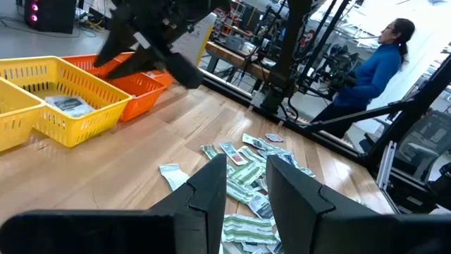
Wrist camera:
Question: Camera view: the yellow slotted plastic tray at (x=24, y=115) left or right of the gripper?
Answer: left

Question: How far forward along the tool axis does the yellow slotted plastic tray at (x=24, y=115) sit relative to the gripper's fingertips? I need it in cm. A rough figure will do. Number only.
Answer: 13

